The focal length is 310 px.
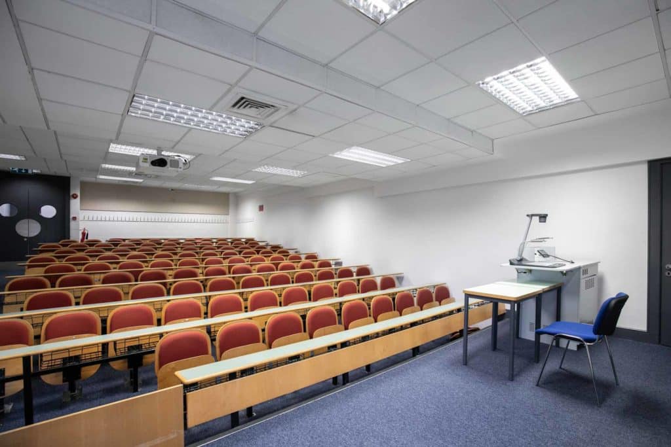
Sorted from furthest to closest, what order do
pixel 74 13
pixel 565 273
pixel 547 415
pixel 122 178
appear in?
pixel 122 178 > pixel 565 273 > pixel 547 415 > pixel 74 13

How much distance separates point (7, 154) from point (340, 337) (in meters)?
8.33

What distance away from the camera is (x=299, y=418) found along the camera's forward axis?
8.23 feet

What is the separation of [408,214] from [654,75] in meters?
4.85

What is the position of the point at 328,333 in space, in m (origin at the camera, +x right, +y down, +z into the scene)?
(-0.08, 1.24, 3.52)

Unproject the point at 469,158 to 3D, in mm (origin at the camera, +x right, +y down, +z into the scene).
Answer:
(2423, -1173, 5664)

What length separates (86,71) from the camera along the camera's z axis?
2.75 metres

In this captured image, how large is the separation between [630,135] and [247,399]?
5.61m

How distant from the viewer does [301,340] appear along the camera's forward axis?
10.9 feet

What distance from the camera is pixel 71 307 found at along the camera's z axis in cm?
359

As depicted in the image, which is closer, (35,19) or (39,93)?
(35,19)

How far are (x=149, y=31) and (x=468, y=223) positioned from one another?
5926 mm

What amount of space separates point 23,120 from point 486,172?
714cm

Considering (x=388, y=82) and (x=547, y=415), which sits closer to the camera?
(x=547, y=415)

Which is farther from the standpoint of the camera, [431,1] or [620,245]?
[620,245]

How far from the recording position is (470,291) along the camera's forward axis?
3.49 m

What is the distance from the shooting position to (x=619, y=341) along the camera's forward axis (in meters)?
4.23

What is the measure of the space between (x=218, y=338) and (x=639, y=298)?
541cm

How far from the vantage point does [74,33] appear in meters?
2.23

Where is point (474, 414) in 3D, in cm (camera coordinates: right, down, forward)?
(114, 158, 258)

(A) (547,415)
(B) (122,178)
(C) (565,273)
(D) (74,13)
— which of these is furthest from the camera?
(B) (122,178)

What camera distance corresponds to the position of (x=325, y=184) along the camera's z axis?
9.80m

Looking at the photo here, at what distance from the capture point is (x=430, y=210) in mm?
7094
